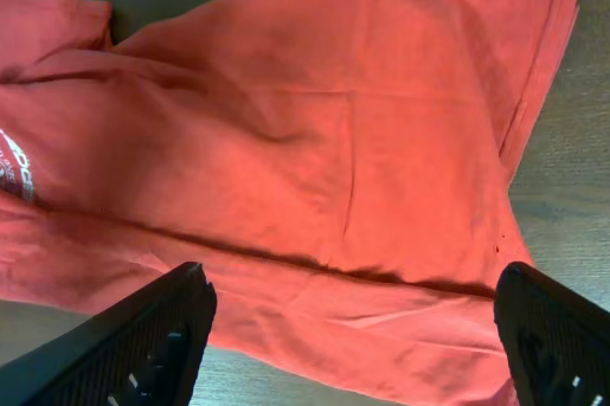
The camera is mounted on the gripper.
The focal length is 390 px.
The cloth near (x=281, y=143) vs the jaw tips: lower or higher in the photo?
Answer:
In the photo, the cloth near (x=281, y=143) appears higher than the jaw tips.
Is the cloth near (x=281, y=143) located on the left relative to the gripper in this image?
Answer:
Yes.
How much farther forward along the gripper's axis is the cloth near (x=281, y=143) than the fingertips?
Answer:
Around 235 mm to go.
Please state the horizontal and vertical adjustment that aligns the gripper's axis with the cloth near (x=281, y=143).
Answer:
Move the gripper 61 mm to the left and 26 mm down.
